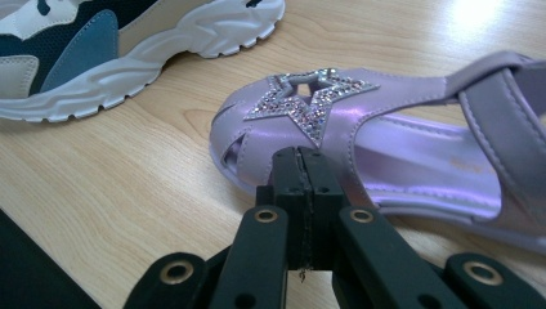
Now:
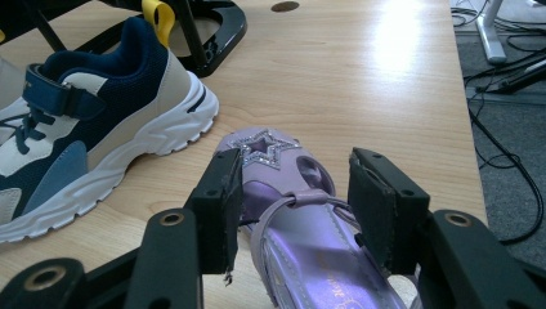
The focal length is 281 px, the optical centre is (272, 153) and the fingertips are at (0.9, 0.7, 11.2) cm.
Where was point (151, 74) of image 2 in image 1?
out of view
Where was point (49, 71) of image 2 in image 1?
out of view
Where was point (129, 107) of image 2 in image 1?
out of view
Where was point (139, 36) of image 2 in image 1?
out of view
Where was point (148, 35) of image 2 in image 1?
out of view
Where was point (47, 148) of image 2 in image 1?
[70, 12]
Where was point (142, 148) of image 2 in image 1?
[185, 43]
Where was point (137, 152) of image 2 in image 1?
[178, 47]
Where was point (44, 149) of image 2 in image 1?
[67, 13]
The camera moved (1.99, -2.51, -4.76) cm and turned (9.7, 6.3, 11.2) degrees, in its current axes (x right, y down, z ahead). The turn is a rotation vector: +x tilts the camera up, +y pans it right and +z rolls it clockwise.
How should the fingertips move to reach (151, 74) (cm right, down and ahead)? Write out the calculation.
In image 1: out of view, so can't triangulate
Estimated depth: about 22.2 cm
Right of the camera: about -9.6 cm
Down from the camera: about -6.4 cm
From the fingertips = (right, down, depth) - fingertips = (-9.6, -6.4, 22.2) - (0.9, 0.7, 11.2) = (-10.5, -7.1, 11.0) cm
Would closing now pinch that exact spot? no
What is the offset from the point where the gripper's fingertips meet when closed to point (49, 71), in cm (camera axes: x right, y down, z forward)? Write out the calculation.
In image 1: out of view, so can't triangulate
Estimated depth: about 21.5 cm
Right of the camera: about -17.2 cm
Down from the camera: about -6.4 cm
From the fingertips = (right, down, depth) - fingertips = (-17.2, -6.4, 21.5) - (0.9, 0.7, 11.2) = (-18.1, -7.1, 10.3) cm
Would closing now pinch that exact spot? no
